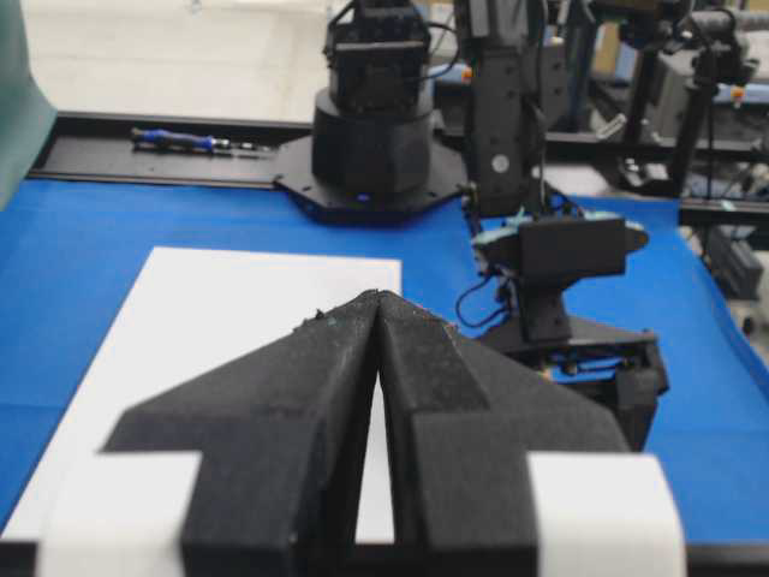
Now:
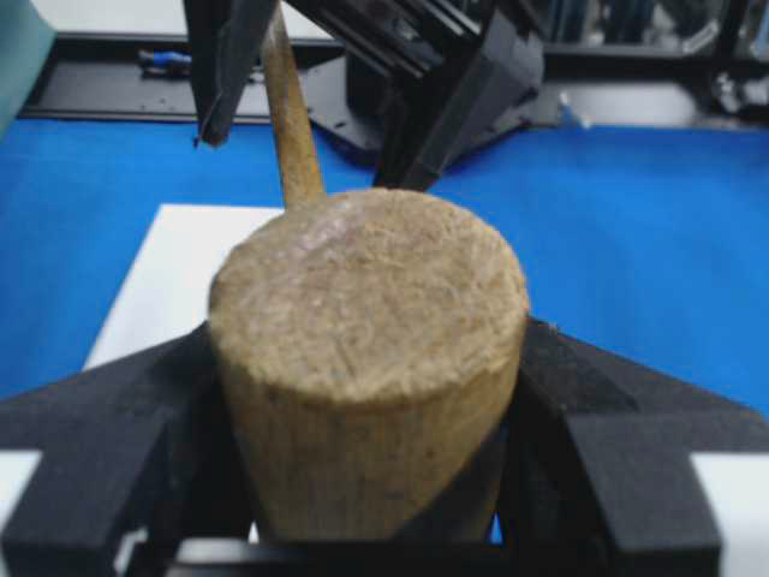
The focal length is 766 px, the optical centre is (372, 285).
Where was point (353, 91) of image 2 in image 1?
[318, 163]
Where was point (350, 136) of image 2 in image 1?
[314, 197]
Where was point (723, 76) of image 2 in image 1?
[630, 158]
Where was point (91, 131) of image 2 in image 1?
[90, 190]
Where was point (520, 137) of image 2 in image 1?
[458, 202]
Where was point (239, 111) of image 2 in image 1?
[218, 177]
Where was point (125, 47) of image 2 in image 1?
[119, 125]
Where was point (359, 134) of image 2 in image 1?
[323, 195]
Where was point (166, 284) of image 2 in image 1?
[156, 307]
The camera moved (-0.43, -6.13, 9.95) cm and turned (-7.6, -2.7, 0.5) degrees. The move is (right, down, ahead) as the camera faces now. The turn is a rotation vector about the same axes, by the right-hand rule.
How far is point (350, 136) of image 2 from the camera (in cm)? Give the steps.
Match in image 1: (314, 197)
Lens distortion: small
With the camera's turn undone = (314, 197) rotated by (7.6, 2.7, -0.5) degrees = (348, 93)
Parallax in y = 93 − 136 = -43 px
Pixels from centre = 93 − 285 = -192 px
Depth = (focal length × move down − pixels from centre × move ahead) / parallax = (766 × (-6.13) − (-192) × 9.95) / (-43) = (-4695.58 − (-1910.4)) / (-43) = -2785.18 / (-43) = 64.8 cm
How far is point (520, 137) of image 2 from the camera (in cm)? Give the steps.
Match in image 1: (458, 202)
Lens distortion: small
With the camera's turn undone = (458, 202) rotated by (7.6, 2.7, -0.5) degrees = (496, 95)
Parallax in y = 95 − 137 = -42 px
Pixels from centre = 95 − 285 = -190 px
Depth = (focal length × move down − pixels from centre × move ahead) / parallax = (766 × (-6.13) − (-190) × 9.95) / (-42) = (-4695.58 − (-1890.5)) / (-42) = -2805.08 / (-42) = 66.8 cm
